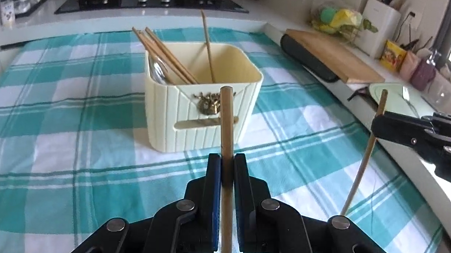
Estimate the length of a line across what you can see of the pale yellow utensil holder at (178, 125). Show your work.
True size ≈ 15.4 cm
Edge pixels: (145, 97), (256, 97)
Size in the image = 256 - 145 = 111 px
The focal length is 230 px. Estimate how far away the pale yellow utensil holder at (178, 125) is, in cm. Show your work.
Depth = focal length × true size / size in the image = 230 × 15.4 / 111 = 31.9 cm
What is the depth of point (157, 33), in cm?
66.6
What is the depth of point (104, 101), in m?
0.393
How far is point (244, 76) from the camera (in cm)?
36.5
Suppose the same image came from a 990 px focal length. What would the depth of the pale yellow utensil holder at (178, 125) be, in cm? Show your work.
Depth = focal length × true size / size in the image = 990 × 15.4 / 111 = 137.4 cm
